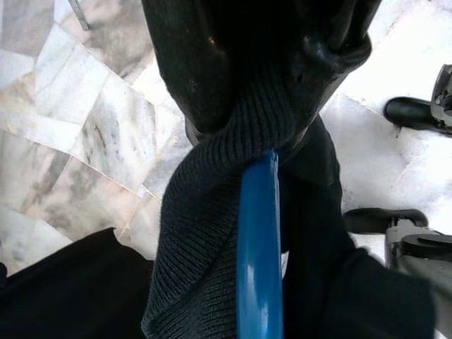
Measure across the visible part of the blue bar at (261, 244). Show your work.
Real span ≈ 1.0 cm
Edges: (237, 246), (280, 244)
Span in pixels = √((280 − 237)² + (246 − 244)²) = 43 px
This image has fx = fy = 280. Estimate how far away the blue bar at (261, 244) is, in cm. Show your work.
Distance = focal length × real span / span in pixels = 280 × 1.0 / 43 = 6.5 cm
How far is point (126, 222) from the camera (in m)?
0.966
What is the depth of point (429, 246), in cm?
40.1
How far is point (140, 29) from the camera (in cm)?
88.4
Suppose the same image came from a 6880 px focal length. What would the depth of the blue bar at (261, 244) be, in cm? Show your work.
Distance = focal length × real span / span in pixels = 6880 × 1.0 / 43 = 160.0 cm
